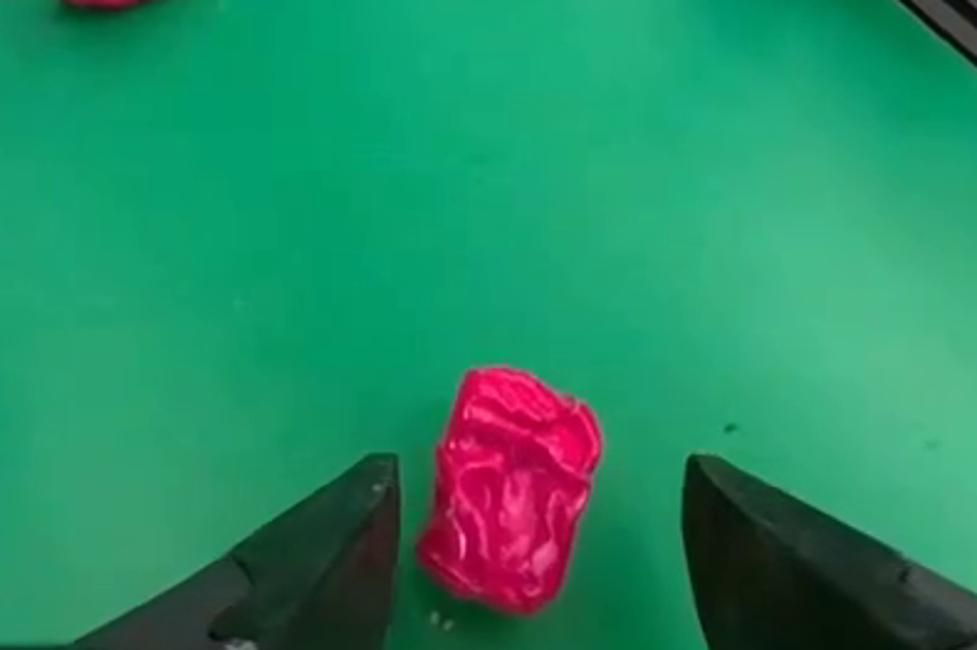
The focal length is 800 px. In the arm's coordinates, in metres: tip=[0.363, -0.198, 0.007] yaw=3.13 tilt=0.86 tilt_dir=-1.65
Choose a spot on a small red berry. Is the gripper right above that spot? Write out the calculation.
Small red berry: pixel (510, 488)
Going straight down, the gripper lands at: (551, 485)
Gap right in the image ≈ -0.006 m
Gap up in the image ≈ -0.002 m
Image right, in the arm's axes = (cos(yaw), sin(yaw)) = (cos(3.13), sin(3.13)) = (-1.000, 0.012)
Image up, in the arm's axes = (-sin(yaw), cos(yaw)) = (-0.012, -1.000)
Move = gap right · image right + gap up · image up = -0.006 · (-1.000, 0.012) + (-0.002) · (-0.012, -1.000) = (0.006, 0.002) m
Goal = tip + move = (0.363, -0.198) + (0.006, 0.002) = (0.369, -0.196) m
Distance to move = √(0.006² + 0.002²) = 0.006 m
Lined up (within 0.02 m)? 0.006 < 0.02, so yes
